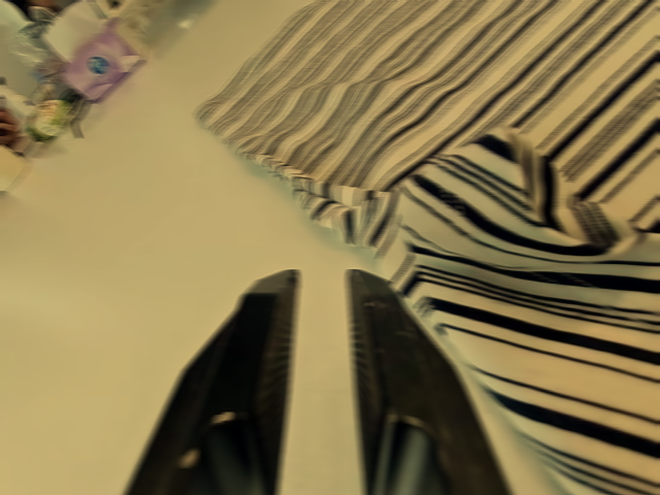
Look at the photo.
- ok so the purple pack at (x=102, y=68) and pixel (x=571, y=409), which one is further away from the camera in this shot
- The purple pack at (x=102, y=68)
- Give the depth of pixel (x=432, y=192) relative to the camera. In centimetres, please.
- 10.2 centimetres
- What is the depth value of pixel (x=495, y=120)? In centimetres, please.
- 13.6 centimetres
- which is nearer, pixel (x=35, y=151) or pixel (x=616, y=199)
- Pixel (x=616, y=199)
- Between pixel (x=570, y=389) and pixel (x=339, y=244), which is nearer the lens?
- Pixel (x=570, y=389)
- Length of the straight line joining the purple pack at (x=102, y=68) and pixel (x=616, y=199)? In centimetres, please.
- 68.6 centimetres
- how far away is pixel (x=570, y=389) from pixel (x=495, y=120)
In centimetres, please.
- 11.1 centimetres
